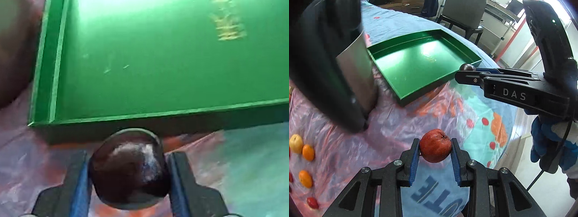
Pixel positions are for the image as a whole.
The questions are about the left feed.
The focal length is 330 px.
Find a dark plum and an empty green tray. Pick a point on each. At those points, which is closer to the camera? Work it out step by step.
Dark plum: pixel (130, 169), depth ≈ 10.3 cm
Empty green tray: pixel (245, 115), depth ≈ 20.1 cm
Comparison: 10.3 < 20.1
Closer: dark plum
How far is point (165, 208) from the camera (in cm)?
19.7
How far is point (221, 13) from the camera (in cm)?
28.0
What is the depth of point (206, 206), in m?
0.086
